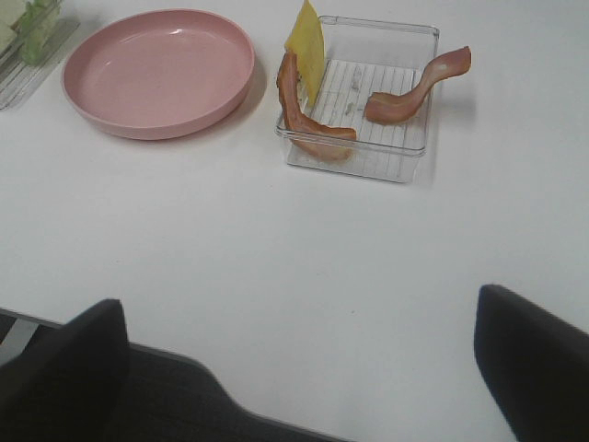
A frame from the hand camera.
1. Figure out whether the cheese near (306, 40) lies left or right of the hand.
right
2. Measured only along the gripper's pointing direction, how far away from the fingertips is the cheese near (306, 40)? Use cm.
roughly 37.7 centimetres
